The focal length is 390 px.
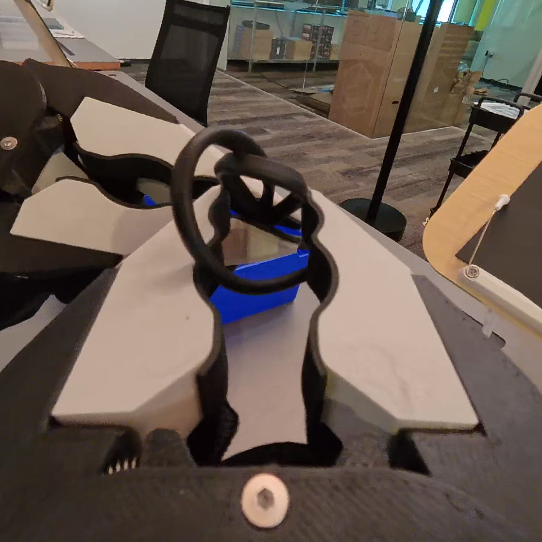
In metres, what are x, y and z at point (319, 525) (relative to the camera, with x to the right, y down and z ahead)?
(0.006, 0.030, 0.051)

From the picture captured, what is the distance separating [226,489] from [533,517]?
0.134 feet

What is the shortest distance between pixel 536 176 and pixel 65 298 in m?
0.429

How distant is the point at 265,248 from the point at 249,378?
0.341 m

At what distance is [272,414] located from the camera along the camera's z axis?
1.424ft

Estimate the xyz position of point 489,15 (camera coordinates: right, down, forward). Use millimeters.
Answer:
(2080, -2469, 3533)

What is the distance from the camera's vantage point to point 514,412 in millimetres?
68

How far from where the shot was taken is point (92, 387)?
69 millimetres

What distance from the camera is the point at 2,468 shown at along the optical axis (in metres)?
0.059

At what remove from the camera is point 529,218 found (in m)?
0.376

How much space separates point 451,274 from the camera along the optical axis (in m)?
0.396

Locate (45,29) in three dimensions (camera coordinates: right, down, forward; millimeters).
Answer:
(-527, -567, 844)

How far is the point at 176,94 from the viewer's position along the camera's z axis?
1.564 m

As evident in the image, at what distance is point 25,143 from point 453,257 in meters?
0.381

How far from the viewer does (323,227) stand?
11.0cm

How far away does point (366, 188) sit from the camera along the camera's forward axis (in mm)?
2569
